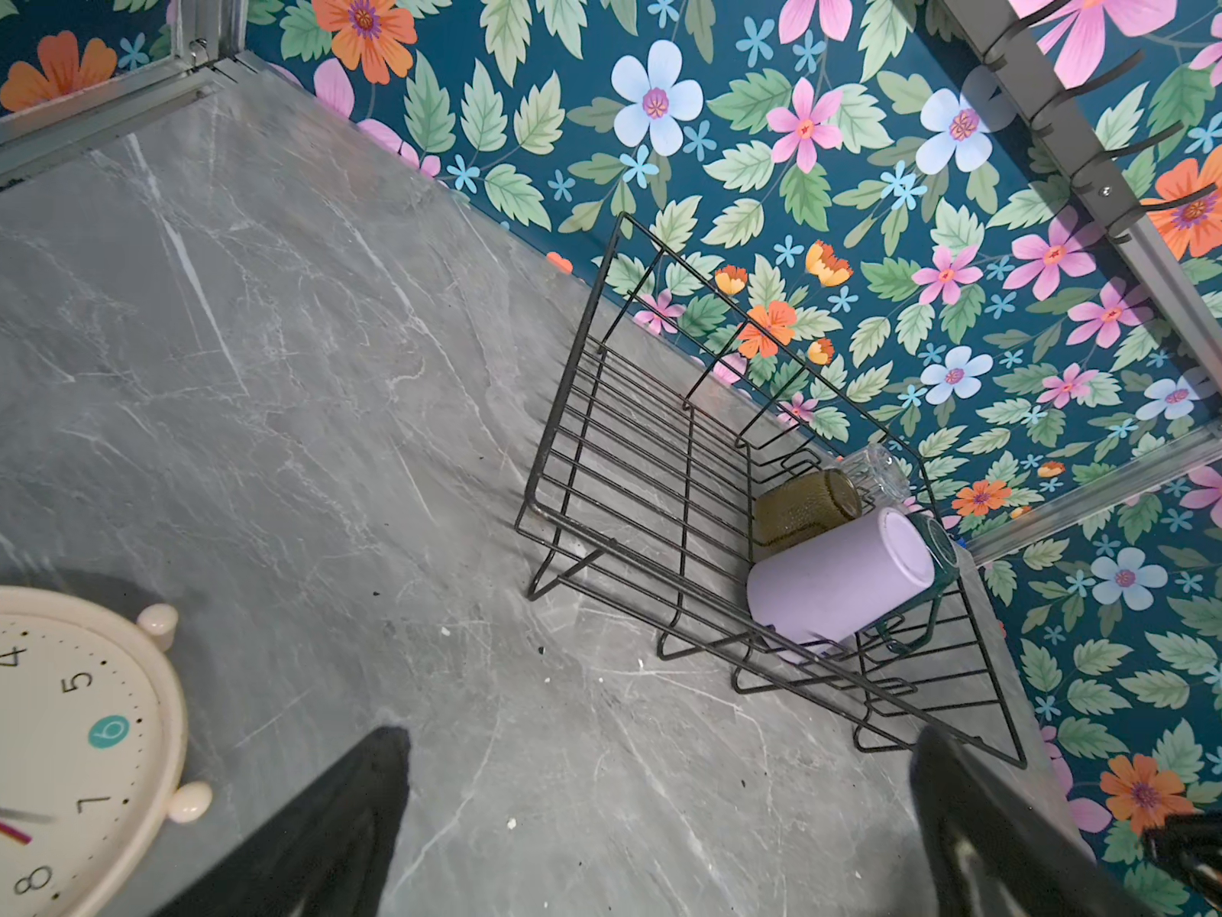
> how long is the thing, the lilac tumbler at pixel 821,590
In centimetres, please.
14.3 cm
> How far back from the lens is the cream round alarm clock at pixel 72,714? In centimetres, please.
18.5 cm
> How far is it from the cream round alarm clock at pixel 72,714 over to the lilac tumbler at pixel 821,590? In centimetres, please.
39.4 cm
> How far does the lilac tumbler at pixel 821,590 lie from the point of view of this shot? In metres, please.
0.390 m
